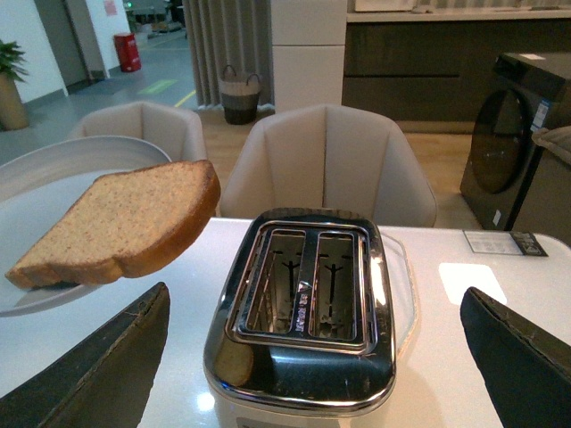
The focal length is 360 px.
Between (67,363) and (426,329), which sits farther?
(426,329)

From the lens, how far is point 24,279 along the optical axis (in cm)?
24.6

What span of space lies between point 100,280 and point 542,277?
68.5cm

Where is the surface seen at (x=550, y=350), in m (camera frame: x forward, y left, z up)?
(0.073, -0.055, -0.028)

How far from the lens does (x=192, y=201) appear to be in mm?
233

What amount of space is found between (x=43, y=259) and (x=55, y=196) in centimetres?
12.5

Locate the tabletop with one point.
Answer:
(465, 356)

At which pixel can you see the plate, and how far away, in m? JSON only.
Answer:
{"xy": [54, 161], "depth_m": 0.352}

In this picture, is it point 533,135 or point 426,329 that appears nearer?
point 426,329

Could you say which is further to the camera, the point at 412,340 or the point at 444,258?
the point at 444,258

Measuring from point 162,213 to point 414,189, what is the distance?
68.5 centimetres

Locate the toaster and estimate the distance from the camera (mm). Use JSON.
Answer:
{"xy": [304, 356], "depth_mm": 269}

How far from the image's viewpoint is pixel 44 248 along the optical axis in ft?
0.808

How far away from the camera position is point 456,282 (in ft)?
1.967

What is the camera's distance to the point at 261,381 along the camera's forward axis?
0.254 m

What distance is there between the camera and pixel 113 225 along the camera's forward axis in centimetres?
24.3

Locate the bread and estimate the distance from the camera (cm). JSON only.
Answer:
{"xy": [115, 228], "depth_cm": 23.8}

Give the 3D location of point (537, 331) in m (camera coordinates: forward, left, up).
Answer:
(0.079, -0.057, -0.026)

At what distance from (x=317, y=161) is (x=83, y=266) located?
73.1cm

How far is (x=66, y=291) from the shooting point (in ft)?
0.759

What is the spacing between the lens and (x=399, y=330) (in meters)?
0.512

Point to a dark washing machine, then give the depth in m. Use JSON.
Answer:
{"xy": [518, 135], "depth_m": 1.682}
